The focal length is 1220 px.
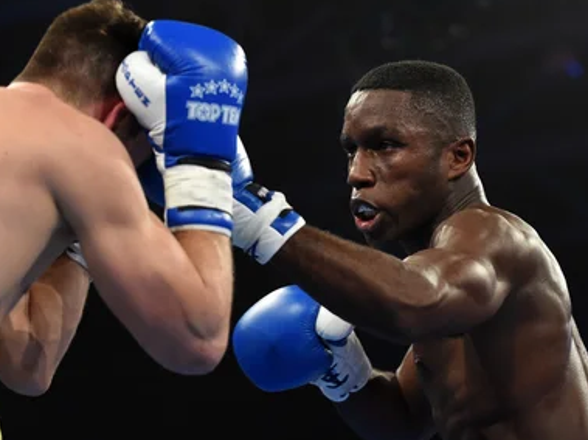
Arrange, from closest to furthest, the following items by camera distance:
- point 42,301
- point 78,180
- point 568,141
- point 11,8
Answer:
point 78,180, point 42,301, point 11,8, point 568,141

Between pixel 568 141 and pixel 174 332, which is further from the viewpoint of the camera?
pixel 568 141

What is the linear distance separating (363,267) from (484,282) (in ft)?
0.91

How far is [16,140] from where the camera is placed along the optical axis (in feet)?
6.82

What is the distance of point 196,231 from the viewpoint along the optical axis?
2208mm

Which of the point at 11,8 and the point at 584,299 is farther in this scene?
the point at 584,299

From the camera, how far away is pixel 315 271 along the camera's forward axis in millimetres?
2301

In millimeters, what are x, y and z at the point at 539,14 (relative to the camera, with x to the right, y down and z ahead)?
(1644, -1380, 8075)

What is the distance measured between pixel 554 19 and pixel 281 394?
14.3 feet

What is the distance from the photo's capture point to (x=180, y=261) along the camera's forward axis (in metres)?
2.11

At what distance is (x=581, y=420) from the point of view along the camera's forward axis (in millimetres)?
2618

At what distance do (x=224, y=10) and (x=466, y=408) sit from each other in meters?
5.65

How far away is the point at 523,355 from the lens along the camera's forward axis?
2602 millimetres

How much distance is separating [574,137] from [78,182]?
790 cm

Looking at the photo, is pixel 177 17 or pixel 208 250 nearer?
pixel 208 250

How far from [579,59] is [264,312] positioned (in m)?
6.01

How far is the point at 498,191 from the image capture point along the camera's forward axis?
33.2 feet

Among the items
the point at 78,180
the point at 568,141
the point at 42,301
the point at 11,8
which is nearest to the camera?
the point at 78,180

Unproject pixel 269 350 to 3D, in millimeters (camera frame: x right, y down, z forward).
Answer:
(-61, 324, 3030)

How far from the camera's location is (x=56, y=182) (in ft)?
6.81

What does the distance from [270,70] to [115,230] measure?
653cm

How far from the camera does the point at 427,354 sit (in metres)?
2.80

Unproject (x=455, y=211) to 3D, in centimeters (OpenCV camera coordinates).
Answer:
(37, -2, 280)
